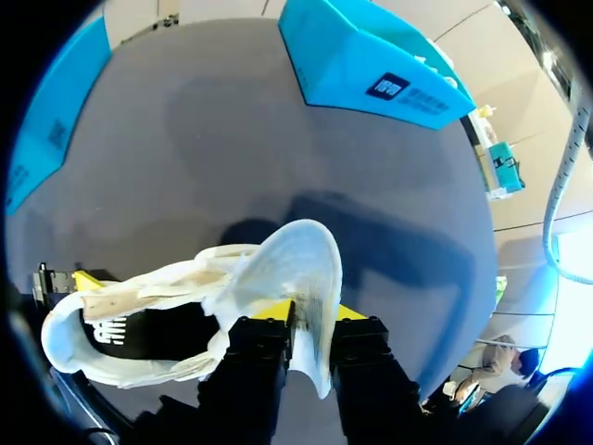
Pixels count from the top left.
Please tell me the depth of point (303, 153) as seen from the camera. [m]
Approx. 0.227m
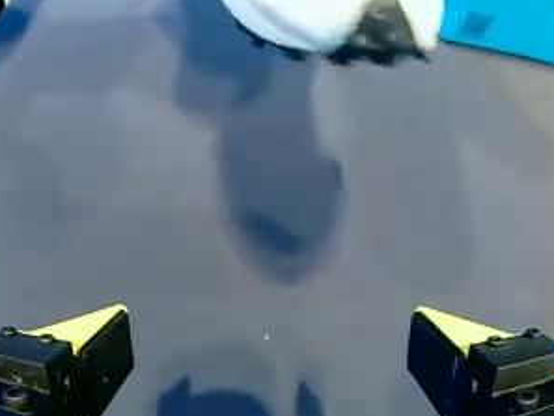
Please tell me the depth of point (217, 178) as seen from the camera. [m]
Approx. 0.357m
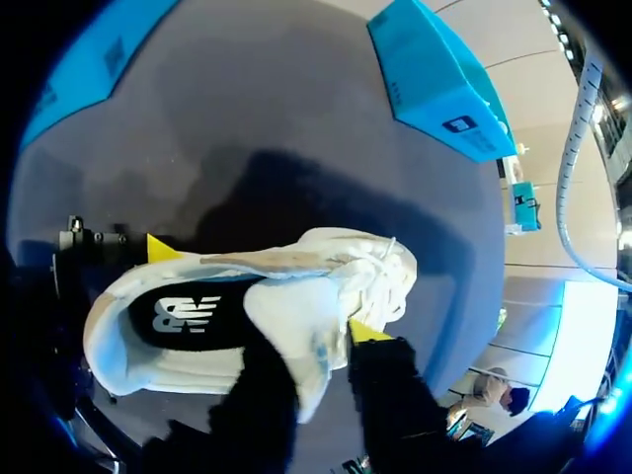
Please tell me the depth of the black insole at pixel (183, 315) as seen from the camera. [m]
Approx. 0.119m
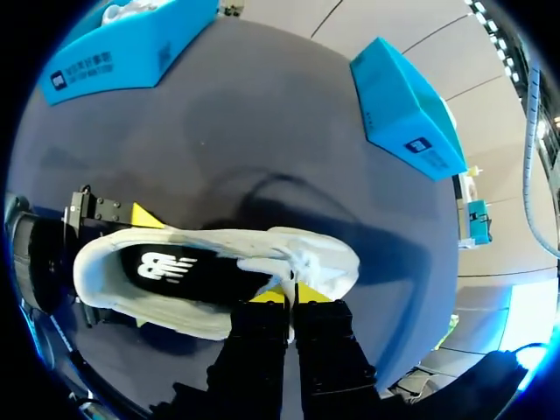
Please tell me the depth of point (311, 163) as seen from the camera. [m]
Approx. 0.271m
